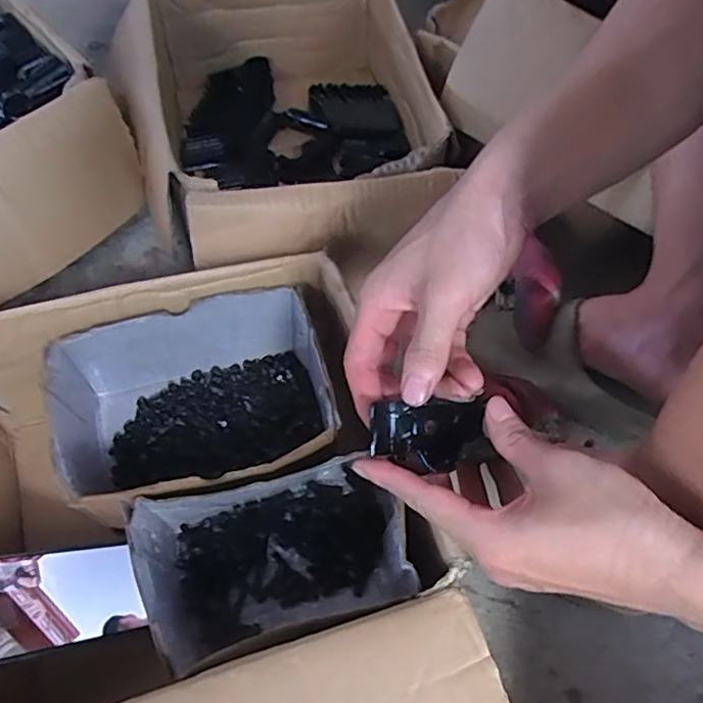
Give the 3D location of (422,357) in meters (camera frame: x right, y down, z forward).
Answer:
(0.039, 0.004, 0.323)

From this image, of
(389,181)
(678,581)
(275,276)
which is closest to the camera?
(678,581)

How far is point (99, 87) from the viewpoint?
61.5 cm

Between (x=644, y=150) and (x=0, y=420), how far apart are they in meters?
0.539

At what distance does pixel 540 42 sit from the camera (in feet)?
1.882

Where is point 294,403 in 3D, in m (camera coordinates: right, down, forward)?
(-0.052, 0.049, 0.529)

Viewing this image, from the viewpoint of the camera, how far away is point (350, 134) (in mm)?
728

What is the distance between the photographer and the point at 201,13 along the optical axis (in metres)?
0.746

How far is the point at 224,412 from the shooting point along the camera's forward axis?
53.4 centimetres

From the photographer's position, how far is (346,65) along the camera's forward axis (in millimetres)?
827

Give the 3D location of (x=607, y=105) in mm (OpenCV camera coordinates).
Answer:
(145, -137, 346)

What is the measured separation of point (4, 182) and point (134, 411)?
0.873ft

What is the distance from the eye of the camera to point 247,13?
0.765 meters

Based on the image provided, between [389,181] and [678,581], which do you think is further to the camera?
[389,181]

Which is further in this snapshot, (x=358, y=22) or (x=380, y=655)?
(x=358, y=22)

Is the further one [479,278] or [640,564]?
[479,278]

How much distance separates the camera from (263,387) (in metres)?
0.548

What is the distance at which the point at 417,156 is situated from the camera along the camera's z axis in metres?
0.579

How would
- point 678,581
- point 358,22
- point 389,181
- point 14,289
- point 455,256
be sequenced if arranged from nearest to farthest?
point 678,581 → point 455,256 → point 389,181 → point 14,289 → point 358,22

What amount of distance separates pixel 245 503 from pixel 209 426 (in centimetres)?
8.7

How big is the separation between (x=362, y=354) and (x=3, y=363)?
32.1 cm

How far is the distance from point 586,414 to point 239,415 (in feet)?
1.061

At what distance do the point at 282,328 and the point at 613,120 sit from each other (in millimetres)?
308
